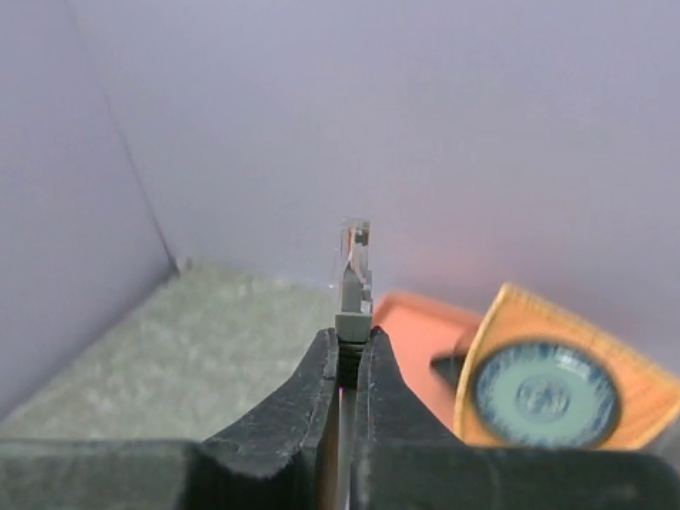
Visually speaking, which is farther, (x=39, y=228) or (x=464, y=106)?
(x=39, y=228)

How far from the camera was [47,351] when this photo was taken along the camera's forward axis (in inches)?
32.80

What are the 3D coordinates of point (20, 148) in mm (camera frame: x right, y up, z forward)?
(-414, 137, 755)

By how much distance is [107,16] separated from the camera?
754 millimetres

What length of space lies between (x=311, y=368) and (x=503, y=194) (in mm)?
541

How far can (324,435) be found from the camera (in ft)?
0.270

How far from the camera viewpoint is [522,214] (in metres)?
0.615

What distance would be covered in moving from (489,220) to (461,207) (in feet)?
0.119

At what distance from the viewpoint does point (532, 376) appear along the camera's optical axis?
0.598m

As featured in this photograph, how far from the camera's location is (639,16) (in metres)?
0.449

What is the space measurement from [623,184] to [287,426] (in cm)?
54.4

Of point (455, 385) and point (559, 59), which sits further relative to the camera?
point (455, 385)

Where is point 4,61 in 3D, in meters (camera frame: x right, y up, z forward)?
(-0.412, 0.238, 0.720)

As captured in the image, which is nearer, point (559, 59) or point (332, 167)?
point (559, 59)

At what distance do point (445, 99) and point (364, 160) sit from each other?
0.138 m

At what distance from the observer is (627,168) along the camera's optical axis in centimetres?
52.4

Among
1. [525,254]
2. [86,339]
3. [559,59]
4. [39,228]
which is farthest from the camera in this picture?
[86,339]

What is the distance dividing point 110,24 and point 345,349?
771mm

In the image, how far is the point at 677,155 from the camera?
49.5 cm

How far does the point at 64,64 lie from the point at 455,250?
22.95 inches

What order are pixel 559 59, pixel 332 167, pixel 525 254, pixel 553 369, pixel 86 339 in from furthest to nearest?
1. pixel 86 339
2. pixel 332 167
3. pixel 525 254
4. pixel 553 369
5. pixel 559 59

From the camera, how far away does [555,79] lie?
51.3cm

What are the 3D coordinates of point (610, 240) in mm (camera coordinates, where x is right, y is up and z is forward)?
(286, 16, 577)
